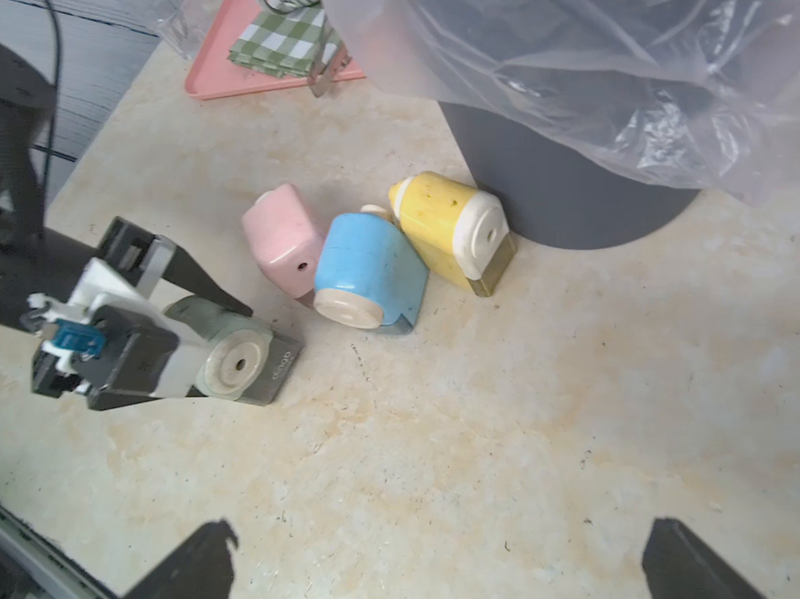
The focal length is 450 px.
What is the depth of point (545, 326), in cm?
32.5
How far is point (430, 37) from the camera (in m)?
0.148
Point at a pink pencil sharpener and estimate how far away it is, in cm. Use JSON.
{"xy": [285, 236], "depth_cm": 33.3}
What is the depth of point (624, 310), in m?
0.313
